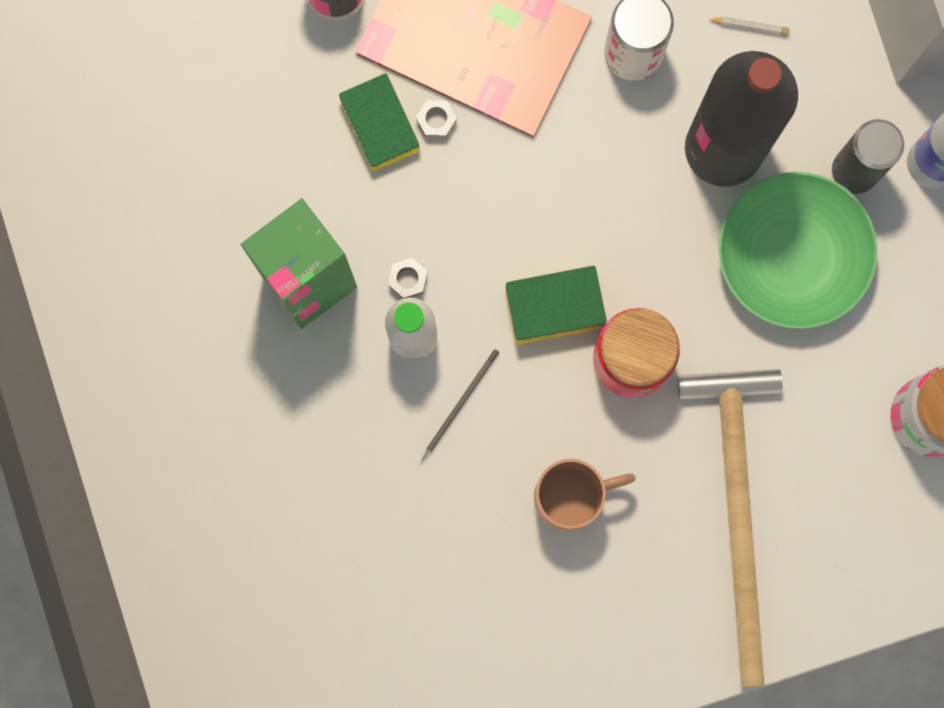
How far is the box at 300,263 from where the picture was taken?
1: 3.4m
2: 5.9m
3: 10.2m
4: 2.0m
4

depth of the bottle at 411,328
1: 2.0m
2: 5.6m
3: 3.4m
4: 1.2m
1

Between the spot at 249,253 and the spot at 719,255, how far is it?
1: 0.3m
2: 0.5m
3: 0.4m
2

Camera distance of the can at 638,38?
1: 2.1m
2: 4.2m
1

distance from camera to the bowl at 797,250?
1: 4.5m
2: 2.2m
2

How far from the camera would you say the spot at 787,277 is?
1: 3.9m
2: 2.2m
2

